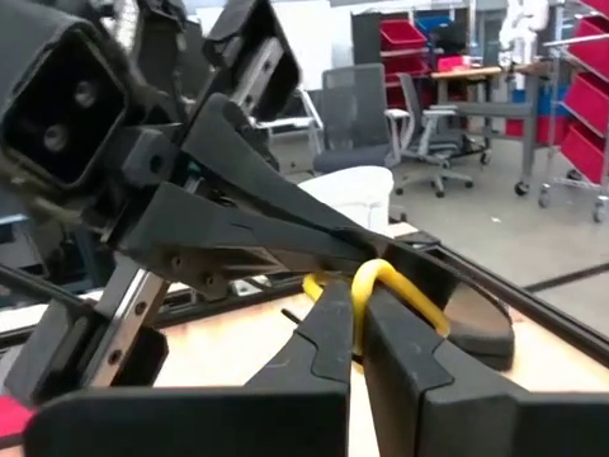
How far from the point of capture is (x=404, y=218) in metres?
3.034

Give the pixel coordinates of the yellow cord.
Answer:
[412, 301]

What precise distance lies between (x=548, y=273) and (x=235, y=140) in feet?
7.495

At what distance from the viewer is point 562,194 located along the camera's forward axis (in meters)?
3.075

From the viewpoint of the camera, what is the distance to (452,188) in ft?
11.660

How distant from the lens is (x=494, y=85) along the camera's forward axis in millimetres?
3611

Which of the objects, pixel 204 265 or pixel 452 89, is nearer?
pixel 204 265

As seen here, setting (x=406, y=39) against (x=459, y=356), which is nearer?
(x=459, y=356)

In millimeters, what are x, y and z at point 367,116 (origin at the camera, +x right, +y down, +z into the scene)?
(445, -792, 2891)

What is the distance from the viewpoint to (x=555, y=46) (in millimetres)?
2668

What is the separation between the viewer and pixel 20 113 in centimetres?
12.1

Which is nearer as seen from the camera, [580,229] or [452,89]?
[580,229]

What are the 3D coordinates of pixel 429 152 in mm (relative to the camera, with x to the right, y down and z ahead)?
(1079, -650, 3509)

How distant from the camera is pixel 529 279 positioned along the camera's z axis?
79.00 inches

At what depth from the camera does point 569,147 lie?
278.4 cm

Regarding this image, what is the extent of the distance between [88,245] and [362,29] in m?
3.395

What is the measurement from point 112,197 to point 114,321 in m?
0.047

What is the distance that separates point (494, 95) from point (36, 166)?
4.129 metres
